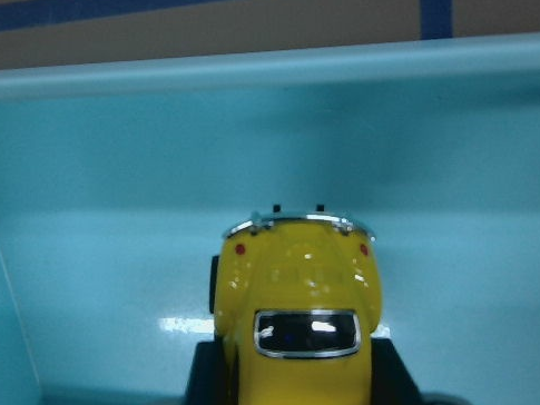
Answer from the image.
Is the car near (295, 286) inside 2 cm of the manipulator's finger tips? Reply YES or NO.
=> NO
